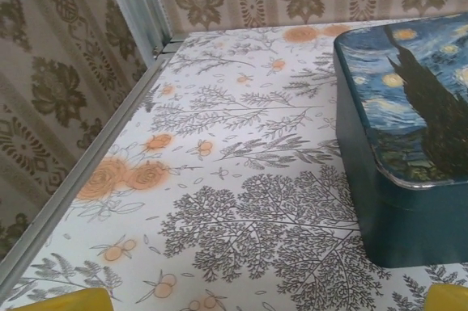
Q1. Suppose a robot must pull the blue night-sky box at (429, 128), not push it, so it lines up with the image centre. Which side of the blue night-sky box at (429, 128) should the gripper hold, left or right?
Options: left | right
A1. left

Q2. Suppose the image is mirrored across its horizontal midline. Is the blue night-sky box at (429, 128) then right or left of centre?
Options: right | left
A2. right

